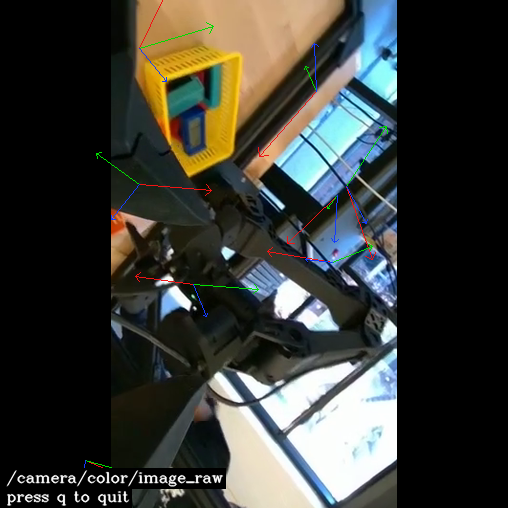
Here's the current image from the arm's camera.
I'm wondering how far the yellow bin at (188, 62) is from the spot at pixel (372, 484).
About 358 cm
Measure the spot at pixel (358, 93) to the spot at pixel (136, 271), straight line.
About 208 cm
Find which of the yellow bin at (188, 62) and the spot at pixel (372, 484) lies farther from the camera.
The spot at pixel (372, 484)
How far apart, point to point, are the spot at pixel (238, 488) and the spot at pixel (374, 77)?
About 382 cm
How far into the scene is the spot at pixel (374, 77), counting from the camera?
About 252 cm
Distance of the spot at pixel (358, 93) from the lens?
About 199 cm
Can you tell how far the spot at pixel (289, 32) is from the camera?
About 48 cm
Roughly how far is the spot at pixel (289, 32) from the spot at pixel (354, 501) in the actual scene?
About 357 cm
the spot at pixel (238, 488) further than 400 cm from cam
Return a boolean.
False
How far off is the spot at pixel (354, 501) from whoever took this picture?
About 273 cm
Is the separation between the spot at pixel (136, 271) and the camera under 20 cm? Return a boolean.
False
